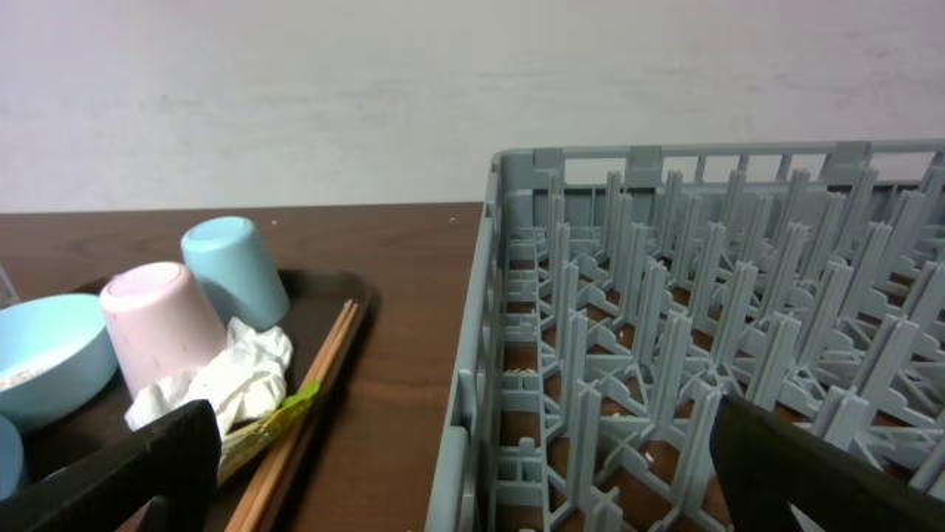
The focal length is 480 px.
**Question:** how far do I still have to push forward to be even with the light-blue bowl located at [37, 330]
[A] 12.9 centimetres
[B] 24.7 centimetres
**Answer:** B

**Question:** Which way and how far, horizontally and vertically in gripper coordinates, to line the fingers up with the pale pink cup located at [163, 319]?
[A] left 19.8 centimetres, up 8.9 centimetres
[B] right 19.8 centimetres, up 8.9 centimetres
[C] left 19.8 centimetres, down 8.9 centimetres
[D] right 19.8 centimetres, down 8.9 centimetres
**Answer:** C

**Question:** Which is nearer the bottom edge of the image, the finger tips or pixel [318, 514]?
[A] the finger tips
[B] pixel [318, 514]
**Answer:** B

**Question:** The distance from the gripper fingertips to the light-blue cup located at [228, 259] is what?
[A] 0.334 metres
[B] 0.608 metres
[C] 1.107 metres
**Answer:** A

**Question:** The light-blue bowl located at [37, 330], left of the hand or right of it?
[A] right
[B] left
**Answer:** B

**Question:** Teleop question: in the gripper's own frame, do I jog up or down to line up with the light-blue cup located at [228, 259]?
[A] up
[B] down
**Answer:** B

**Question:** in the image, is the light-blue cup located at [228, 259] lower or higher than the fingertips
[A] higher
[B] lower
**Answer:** A

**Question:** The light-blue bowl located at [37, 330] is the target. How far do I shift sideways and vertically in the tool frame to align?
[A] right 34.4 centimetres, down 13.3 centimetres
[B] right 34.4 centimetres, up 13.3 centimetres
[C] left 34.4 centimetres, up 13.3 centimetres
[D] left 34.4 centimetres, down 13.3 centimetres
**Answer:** D

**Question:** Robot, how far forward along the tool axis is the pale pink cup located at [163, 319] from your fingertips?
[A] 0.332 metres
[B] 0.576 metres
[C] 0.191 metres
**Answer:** C

